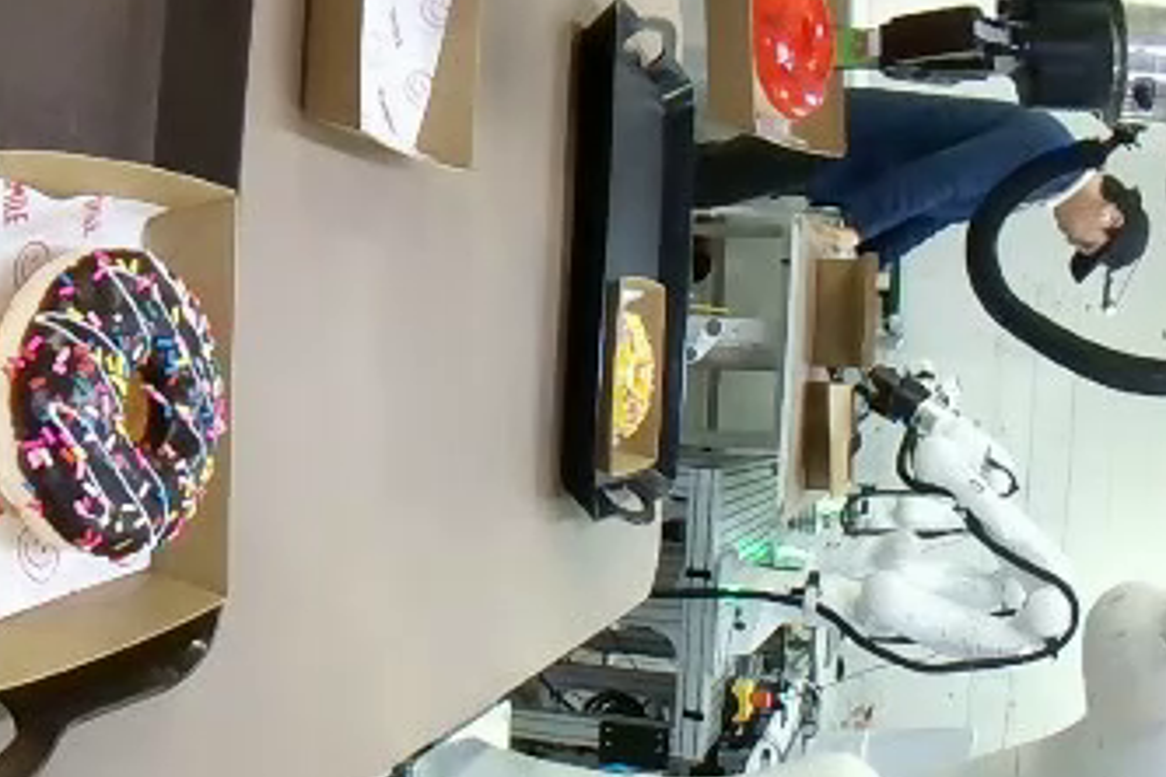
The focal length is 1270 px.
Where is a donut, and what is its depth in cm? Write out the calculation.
Location: (103, 383)
Endpoints: (105, 250), (105, 558)
Apparent span = 558 − 250 = 308 px
Actual span ≈ 9.0 cm
Depth = focal length × actual span / apparent span = 1270 × 9.0 / 308 = 37.1 cm
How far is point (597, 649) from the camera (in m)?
2.652
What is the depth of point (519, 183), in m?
0.774
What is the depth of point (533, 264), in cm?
80.6
